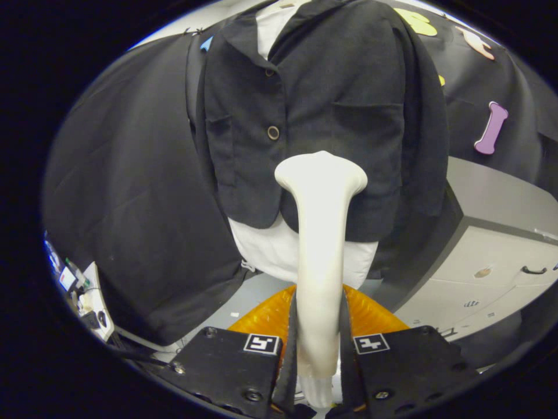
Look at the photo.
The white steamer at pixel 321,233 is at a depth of 13 cm.
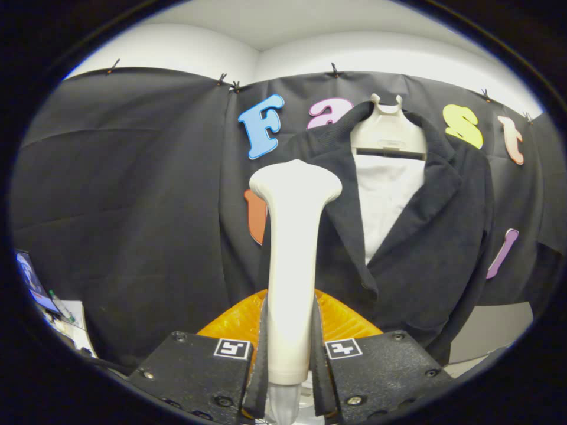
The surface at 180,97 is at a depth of 56 cm.
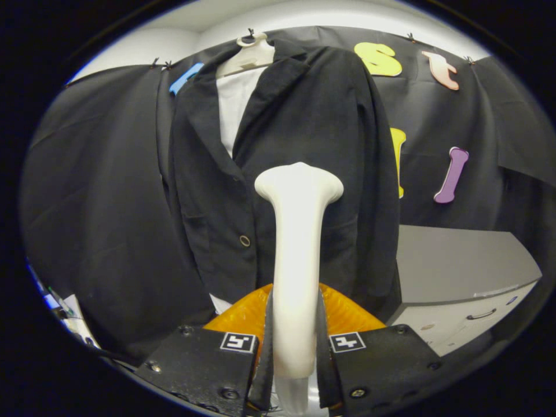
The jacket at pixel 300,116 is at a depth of 23 cm.
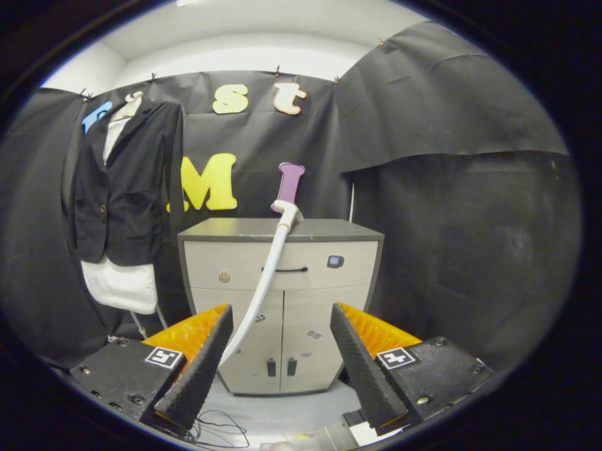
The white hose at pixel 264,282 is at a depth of 40 cm.
